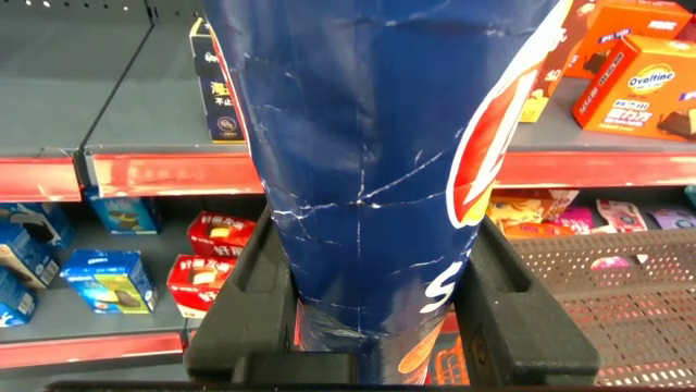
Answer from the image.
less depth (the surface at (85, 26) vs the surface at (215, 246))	the surface at (85, 26)
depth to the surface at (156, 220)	71.7 centimeters
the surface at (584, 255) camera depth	40.3 centimeters
